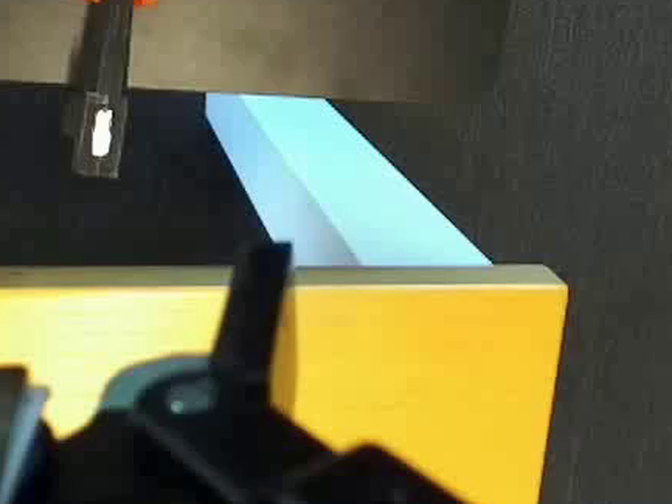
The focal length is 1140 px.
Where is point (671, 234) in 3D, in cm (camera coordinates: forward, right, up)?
(139.5, 41.8, 2.1)

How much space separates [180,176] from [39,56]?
78.9 centimetres

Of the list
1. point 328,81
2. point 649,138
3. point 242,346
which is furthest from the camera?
point 649,138

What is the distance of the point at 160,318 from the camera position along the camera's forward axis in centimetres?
51.8

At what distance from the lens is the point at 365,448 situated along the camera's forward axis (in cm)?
10.2

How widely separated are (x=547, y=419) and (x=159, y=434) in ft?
1.599

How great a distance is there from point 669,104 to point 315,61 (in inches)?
37.20

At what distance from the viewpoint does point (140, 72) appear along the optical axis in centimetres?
47.9

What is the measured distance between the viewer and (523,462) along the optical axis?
0.584m

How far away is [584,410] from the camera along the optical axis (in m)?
1.448

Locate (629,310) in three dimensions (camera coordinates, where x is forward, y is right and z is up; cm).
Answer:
(141.6, 36.9, -7.4)

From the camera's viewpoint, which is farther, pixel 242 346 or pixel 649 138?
pixel 649 138

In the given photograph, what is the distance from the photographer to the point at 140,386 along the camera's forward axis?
0.120 metres

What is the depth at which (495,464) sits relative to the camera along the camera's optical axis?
0.580 meters

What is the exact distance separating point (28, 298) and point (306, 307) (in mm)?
122

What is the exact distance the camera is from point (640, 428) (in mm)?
1472

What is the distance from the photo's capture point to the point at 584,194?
1355 millimetres

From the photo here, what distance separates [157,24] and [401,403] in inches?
8.50

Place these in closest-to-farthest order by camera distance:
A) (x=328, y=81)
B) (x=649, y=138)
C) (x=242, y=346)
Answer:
1. (x=242, y=346)
2. (x=328, y=81)
3. (x=649, y=138)

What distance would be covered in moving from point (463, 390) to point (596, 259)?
864 millimetres

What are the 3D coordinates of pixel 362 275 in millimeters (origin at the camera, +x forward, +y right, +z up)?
(541, 13, -11)

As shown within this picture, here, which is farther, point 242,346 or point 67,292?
point 67,292
